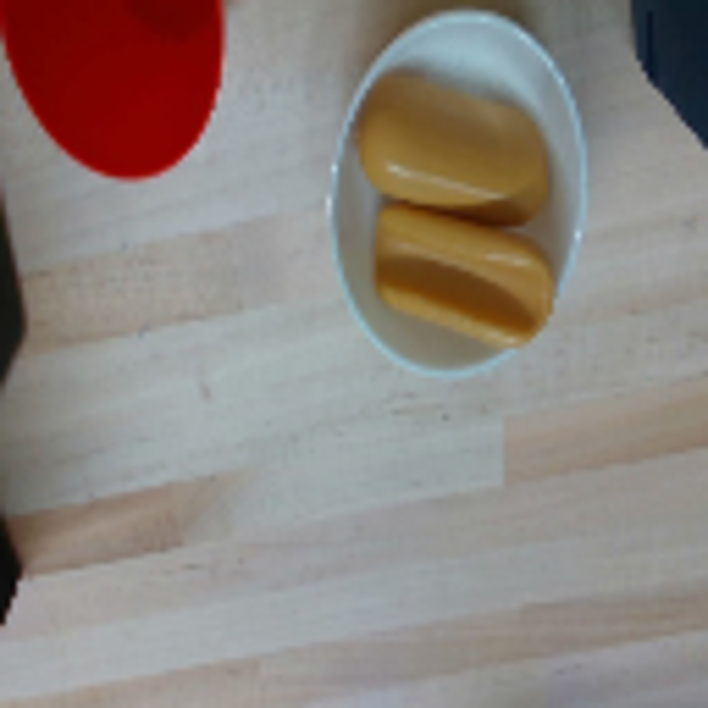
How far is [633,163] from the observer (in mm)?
339

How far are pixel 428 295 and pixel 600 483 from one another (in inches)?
6.27

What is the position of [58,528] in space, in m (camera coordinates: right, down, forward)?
(-0.177, 0.078, 0.410)

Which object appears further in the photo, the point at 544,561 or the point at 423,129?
the point at 544,561

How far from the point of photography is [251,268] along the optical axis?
35.4 centimetres

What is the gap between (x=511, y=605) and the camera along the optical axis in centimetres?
44.1

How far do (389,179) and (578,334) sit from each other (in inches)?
5.12

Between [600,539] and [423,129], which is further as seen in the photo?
[600,539]

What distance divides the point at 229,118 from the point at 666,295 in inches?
9.27

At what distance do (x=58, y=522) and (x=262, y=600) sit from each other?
128 mm

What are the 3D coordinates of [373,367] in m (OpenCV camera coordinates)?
(0.010, 0.006, 0.376)

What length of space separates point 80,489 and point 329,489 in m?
0.144

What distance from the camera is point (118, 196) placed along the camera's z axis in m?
0.338

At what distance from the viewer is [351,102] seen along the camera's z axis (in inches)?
12.85

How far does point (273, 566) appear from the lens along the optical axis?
425 mm

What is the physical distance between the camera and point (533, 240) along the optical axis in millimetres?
330

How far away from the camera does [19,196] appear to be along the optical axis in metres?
0.335

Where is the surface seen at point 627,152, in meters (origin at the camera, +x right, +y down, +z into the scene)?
(0.133, -0.073, 0.336)

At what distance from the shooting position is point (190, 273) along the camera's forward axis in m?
0.353

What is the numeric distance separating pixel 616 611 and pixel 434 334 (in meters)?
0.215
